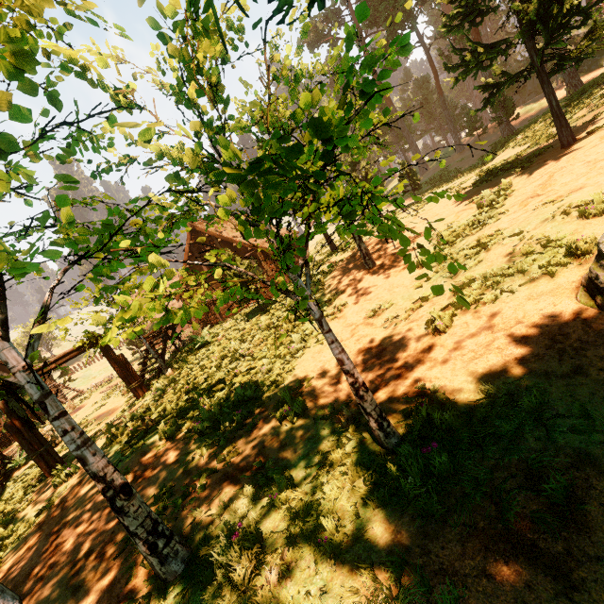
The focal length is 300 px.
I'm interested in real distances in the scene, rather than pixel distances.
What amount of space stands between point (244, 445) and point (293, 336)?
13.0 feet

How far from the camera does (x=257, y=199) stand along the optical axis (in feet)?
6.70

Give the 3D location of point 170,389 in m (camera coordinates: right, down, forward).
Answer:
(-5.14, 3.41, 11.79)

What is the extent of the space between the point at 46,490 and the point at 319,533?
431 inches

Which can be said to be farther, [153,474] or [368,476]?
[153,474]

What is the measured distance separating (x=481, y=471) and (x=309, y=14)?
3.80 meters

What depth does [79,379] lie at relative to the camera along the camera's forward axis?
1612 inches

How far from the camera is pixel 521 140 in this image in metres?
17.6

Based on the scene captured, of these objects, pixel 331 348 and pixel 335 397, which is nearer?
pixel 331 348

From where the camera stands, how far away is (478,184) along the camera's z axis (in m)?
13.1

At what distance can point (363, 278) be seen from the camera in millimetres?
11508

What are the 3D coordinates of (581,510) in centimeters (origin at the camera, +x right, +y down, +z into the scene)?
(223, 166, 240)

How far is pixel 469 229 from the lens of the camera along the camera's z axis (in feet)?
31.3

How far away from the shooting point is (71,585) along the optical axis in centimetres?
479

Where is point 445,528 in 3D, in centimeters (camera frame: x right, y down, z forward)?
(131, 207, 276)

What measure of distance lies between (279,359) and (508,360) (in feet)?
21.3

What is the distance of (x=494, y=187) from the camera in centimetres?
1166

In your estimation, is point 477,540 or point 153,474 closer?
point 477,540

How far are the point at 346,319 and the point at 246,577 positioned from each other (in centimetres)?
716

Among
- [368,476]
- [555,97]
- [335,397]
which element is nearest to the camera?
[368,476]

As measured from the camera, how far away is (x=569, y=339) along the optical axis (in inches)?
152

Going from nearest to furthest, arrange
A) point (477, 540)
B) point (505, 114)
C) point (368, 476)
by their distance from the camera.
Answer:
point (477, 540), point (368, 476), point (505, 114)

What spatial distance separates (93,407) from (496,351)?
70.2ft
